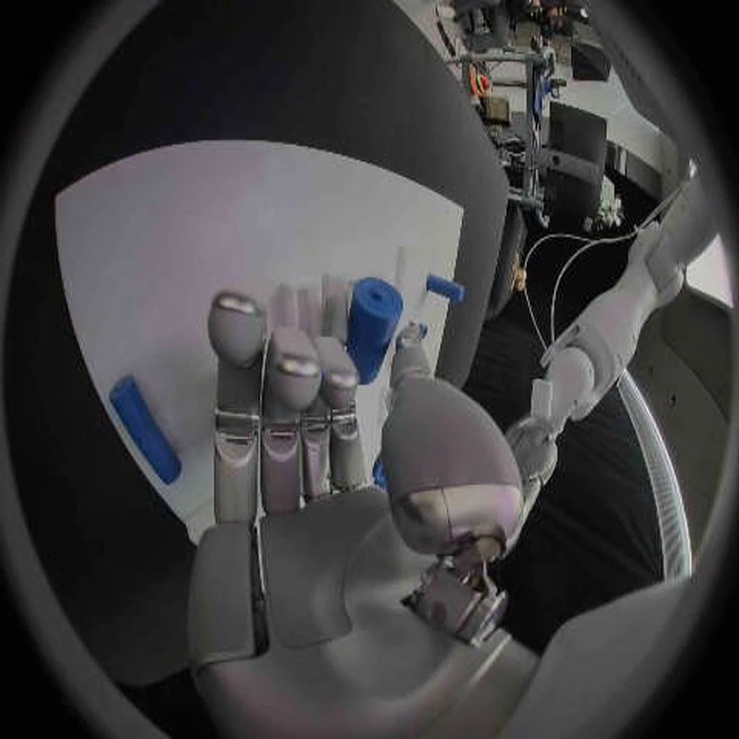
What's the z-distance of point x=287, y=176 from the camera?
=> 3.5 in
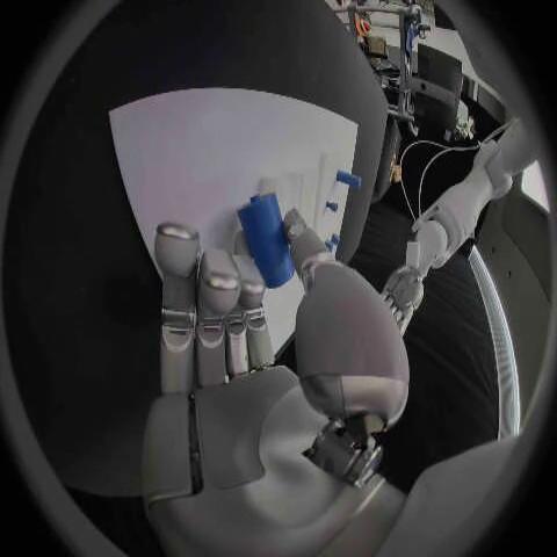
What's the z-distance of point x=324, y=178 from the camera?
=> 8.4 in
